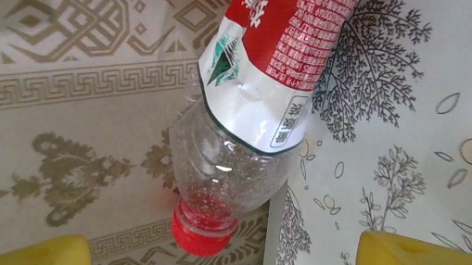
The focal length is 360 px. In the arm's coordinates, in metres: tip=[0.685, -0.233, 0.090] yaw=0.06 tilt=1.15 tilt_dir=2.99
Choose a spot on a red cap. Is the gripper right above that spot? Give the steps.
Red cap: pixel (199, 242)
Going straight down, the gripper lands at: (398, 199)
Gap right in the picture ≈ -0.071 m
Gap up in the picture ≈ -0.045 m
Picture right, in the arm's axes = (cos(yaw), sin(yaw)) = (cos(0.06), sin(0.06)) = (0.998, 0.060)
Picture up, in the arm's axes = (-sin(yaw), cos(yaw)) = (-0.060, 0.998)
Move = gap right × picture right + gap up × picture up = -0.071 × (0.998, 0.060) + (-0.045) × (-0.060, 0.998) = (-0.068, -0.049) m
Target = tip + move = (0.685, -0.233) + (-0.068, -0.049) = (0.617, -0.282) m
Distance to move = √((-0.068)² + (-0.049)²) = 0.084 m
Lined up (within 0.02 m)? 0.084 ≥ 0.02, so no
